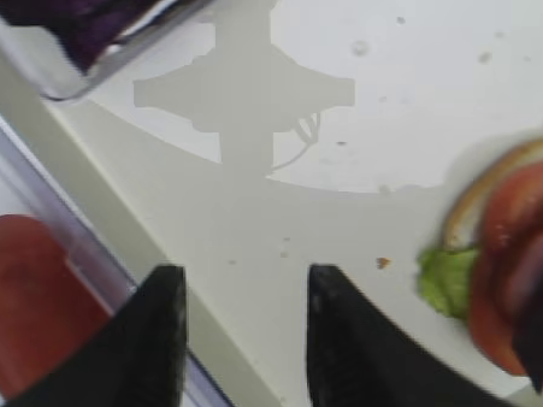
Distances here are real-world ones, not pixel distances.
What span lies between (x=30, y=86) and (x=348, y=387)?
188 mm

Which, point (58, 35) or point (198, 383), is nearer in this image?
point (58, 35)

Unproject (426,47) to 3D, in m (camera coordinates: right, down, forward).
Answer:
(0.060, -0.061, 0.230)

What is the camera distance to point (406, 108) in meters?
0.238

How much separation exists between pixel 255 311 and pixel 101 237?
7.8cm

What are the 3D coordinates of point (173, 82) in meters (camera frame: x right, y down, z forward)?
(-0.039, -0.048, 0.229)

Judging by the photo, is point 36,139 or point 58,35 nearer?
point 58,35

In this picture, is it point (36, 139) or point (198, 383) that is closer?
point (36, 139)

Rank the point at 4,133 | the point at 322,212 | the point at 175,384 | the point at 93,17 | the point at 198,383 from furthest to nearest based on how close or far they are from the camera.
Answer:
1. the point at 198,383
2. the point at 322,212
3. the point at 4,133
4. the point at 93,17
5. the point at 175,384

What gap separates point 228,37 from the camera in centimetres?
22.4

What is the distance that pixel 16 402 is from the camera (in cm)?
7.0

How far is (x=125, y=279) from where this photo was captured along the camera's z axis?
0.236 metres

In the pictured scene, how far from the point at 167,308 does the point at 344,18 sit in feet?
0.527

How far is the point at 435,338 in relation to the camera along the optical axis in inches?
10.81

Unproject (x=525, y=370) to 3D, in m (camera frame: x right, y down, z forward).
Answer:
(0.095, 0.062, 0.232)

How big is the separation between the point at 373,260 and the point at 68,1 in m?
0.160

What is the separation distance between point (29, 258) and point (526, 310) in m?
0.186

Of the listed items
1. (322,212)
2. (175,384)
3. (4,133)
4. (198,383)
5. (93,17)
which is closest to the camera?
(175,384)

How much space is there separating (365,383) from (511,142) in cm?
19.4

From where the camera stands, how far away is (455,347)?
0.907 feet

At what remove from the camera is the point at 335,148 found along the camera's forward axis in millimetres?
242

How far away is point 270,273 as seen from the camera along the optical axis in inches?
10.22

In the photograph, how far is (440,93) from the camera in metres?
0.236
